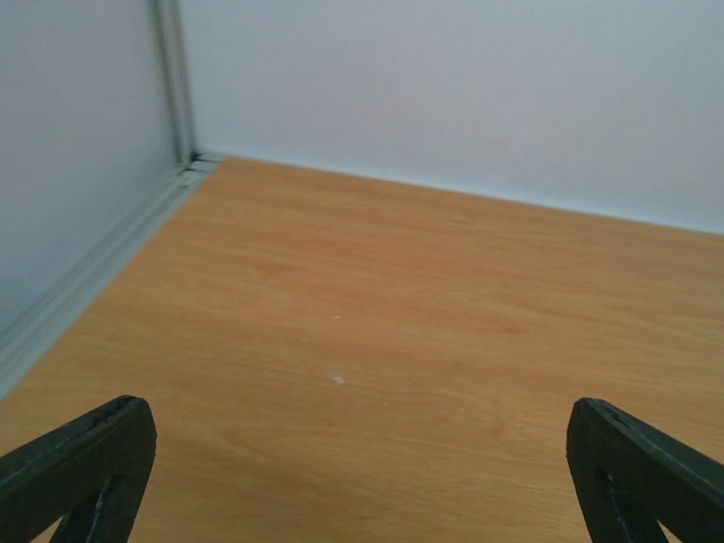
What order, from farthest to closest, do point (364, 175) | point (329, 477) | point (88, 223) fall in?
point (364, 175), point (88, 223), point (329, 477)

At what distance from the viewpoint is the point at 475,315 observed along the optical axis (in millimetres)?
375

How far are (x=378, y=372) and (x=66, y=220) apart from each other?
32.4 cm

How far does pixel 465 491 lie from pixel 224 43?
51.4cm

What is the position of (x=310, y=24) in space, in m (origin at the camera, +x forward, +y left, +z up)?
(0.483, 0.053, 0.268)

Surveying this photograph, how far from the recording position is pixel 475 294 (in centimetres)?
39.5

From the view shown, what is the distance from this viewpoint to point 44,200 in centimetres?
38.0

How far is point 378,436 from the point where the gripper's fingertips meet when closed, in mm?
196

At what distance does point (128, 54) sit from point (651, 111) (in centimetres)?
56.7

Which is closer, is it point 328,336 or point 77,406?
point 77,406

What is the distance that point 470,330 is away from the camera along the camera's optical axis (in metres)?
0.36

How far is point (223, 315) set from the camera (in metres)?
0.35

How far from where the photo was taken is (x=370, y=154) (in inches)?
22.31

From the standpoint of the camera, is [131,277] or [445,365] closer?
[445,365]

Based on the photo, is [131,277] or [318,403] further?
[131,277]

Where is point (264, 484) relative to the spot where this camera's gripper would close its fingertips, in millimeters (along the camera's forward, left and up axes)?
(151, 53, -88)

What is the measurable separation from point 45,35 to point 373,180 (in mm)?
344

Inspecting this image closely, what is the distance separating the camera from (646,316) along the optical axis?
1.300 ft

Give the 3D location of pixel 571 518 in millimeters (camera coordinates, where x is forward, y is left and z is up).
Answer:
(248, -121, -142)

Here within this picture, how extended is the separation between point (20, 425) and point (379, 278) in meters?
0.27

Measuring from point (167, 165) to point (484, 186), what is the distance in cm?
40.9

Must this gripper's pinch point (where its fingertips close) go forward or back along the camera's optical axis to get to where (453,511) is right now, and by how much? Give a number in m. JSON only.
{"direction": "forward", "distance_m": 0.150}

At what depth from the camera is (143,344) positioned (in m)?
0.32

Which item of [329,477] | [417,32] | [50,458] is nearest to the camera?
[50,458]

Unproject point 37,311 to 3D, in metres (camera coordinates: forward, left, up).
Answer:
(0.351, 0.257, -0.035)

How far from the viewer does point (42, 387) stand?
28.0 centimetres

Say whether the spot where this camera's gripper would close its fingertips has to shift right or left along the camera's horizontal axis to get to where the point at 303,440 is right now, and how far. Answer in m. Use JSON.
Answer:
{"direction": "left", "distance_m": 0.034}
